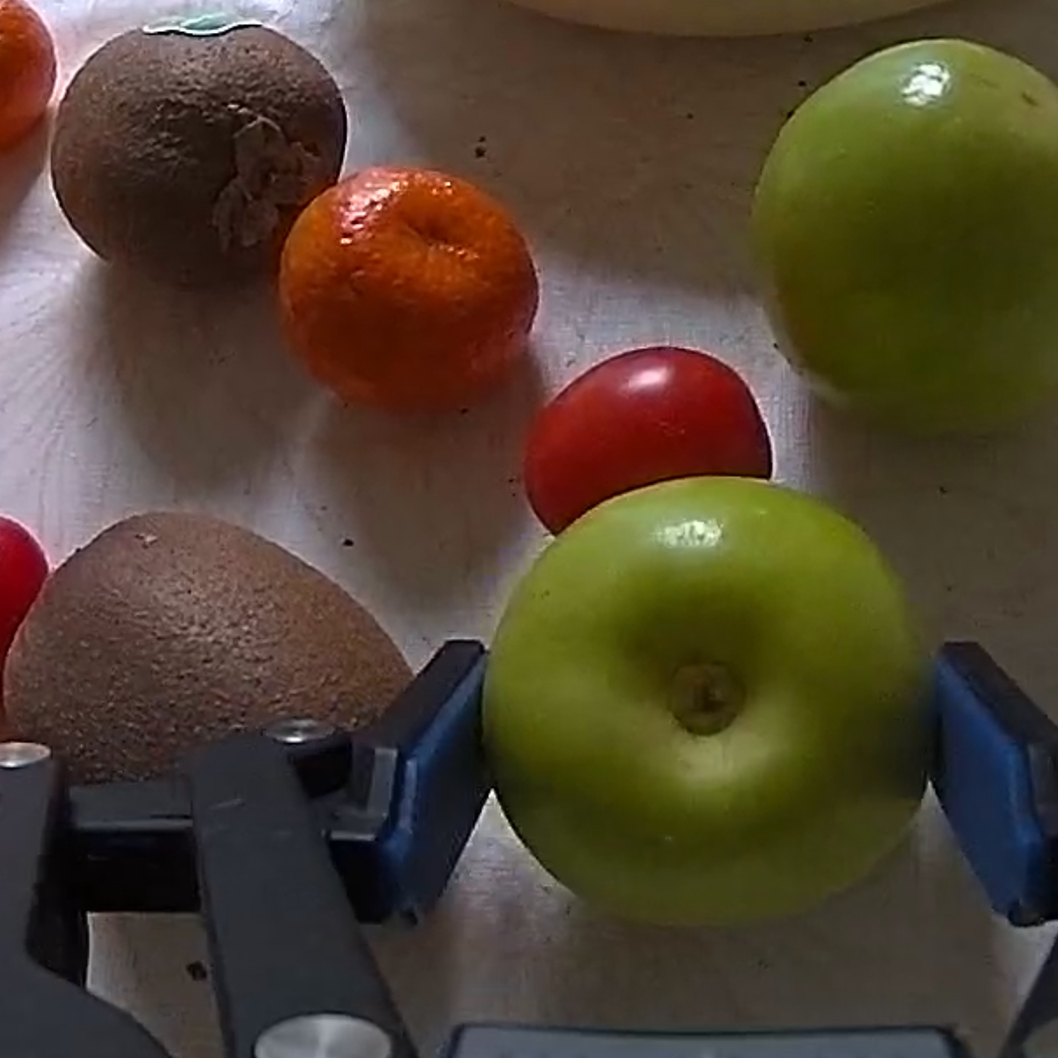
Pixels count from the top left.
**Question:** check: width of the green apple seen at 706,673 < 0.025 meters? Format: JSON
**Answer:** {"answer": false}

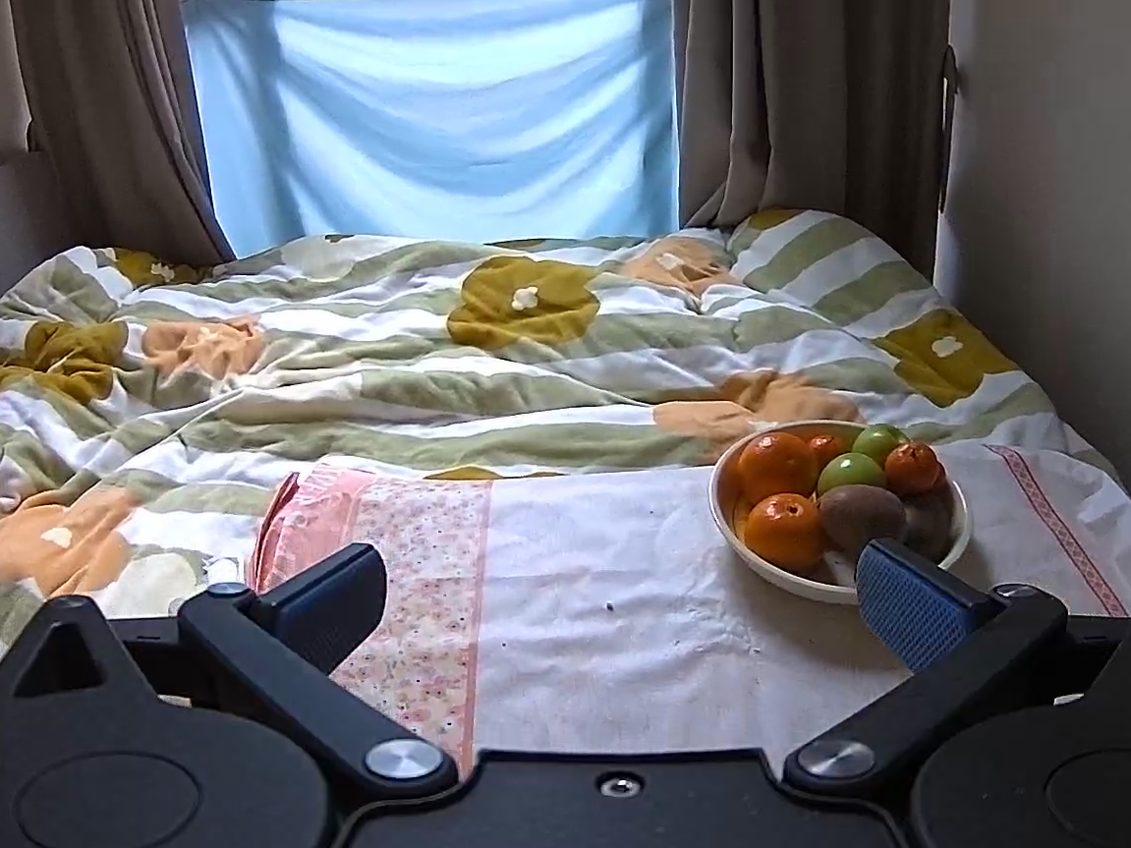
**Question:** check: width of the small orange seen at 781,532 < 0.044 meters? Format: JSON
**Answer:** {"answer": false}

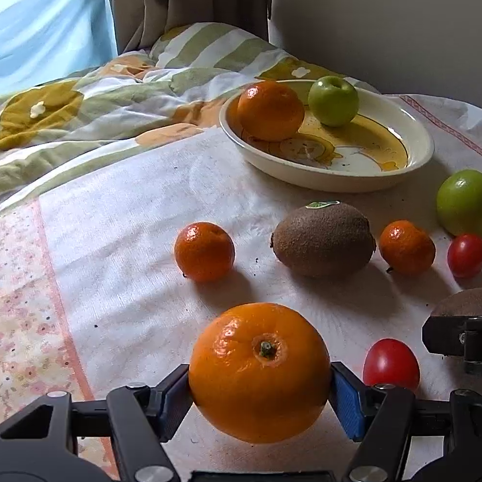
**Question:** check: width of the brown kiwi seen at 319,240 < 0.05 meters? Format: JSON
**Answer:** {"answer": false}

